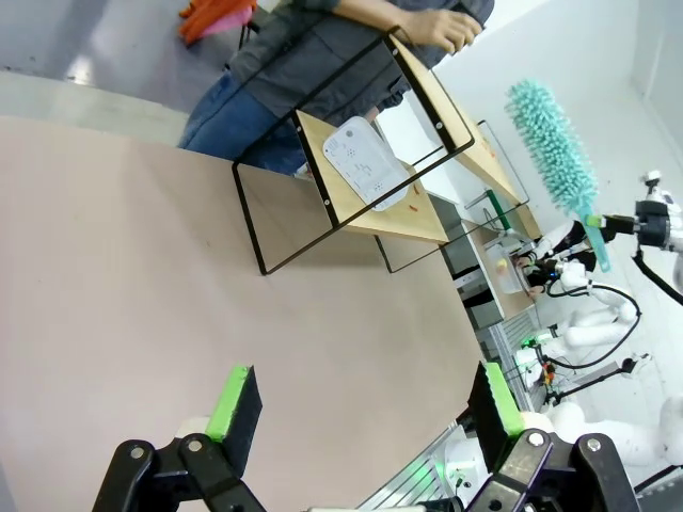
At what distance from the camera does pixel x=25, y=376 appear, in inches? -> About 10.5 in from the camera.
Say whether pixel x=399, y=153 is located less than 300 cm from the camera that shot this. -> yes
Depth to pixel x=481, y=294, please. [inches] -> 88.1 in or so.
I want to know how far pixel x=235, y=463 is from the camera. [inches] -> The depth is 4.0 in.
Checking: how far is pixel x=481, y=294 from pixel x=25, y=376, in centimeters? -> About 228.5 cm, straight-line.
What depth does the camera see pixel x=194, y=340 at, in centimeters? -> Around 44.4 cm.
